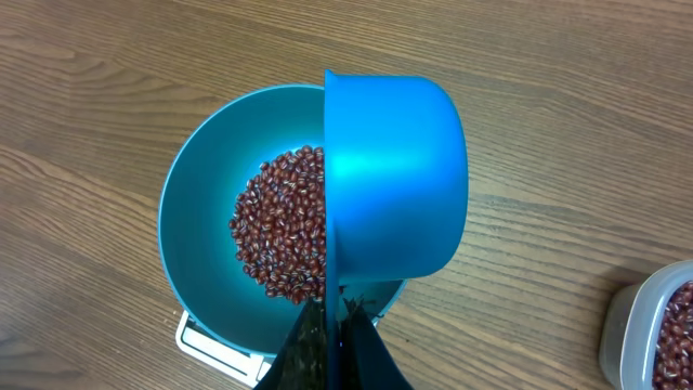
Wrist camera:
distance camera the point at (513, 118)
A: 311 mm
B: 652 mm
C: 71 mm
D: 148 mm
A
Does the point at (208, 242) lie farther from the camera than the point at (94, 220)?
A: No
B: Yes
A
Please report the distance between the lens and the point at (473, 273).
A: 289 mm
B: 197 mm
A
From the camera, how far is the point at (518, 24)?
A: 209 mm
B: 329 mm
B
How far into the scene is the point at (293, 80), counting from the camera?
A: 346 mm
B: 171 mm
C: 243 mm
A
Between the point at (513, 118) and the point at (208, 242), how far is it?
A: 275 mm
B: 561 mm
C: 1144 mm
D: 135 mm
A
